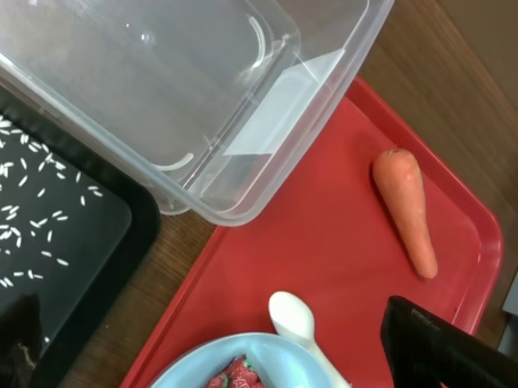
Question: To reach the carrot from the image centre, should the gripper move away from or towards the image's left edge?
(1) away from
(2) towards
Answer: 1

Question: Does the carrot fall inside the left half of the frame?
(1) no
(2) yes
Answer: 1

